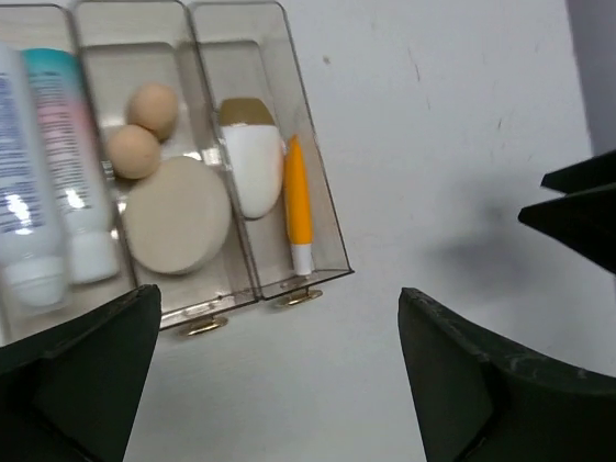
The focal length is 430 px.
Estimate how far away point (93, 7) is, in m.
0.290
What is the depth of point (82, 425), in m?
0.097
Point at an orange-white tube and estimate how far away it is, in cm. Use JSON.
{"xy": [298, 200], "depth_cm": 35.7}
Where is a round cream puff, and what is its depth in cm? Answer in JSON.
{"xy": [177, 214], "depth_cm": 31.4}
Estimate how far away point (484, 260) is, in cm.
48.6
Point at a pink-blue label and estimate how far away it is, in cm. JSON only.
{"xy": [65, 161], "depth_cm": 28.3}
